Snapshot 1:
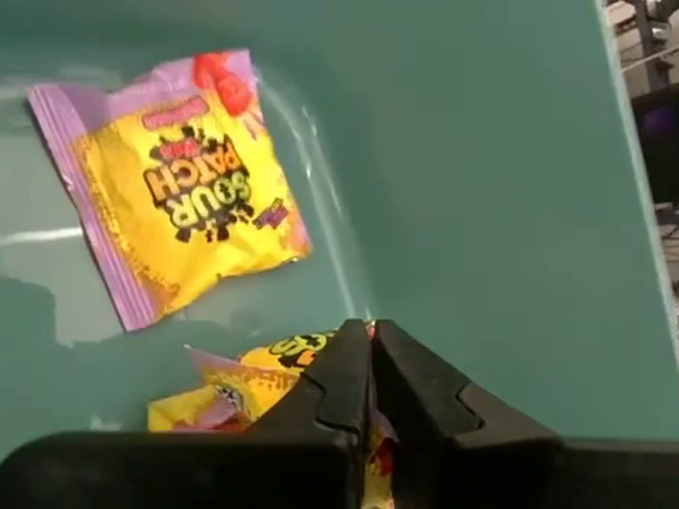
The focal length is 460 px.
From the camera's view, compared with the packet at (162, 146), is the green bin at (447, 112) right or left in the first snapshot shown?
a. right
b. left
a

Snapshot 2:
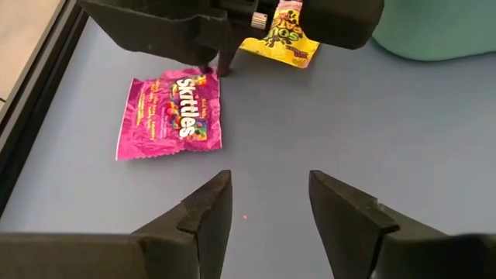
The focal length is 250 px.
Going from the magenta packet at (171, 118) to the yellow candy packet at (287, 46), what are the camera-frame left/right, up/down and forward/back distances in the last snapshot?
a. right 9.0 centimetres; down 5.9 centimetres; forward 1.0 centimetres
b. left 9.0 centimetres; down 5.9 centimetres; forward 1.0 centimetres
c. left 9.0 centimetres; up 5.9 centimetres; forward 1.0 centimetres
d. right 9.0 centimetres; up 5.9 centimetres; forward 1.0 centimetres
d

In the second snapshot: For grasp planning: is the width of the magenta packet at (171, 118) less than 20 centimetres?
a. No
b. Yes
b

